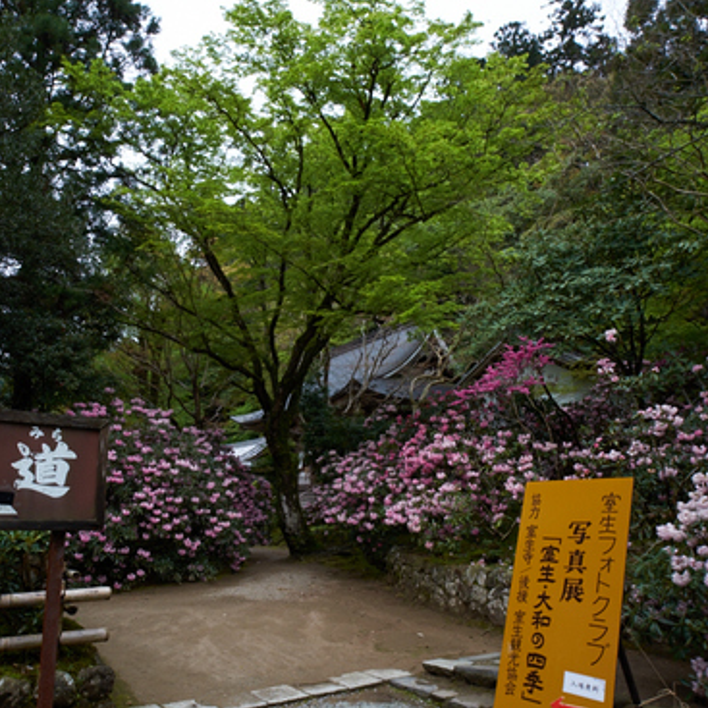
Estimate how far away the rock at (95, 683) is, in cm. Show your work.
Edge pixels: (76, 679), (115, 679)
Real size ≈ 24.2 cm
Size in pixels = 115 − 76 = 39 px
Focal length ≈ 580 px
Depth = focal length × real size / size in pixels = 580 × 24.2 / 39 = 359.9 cm
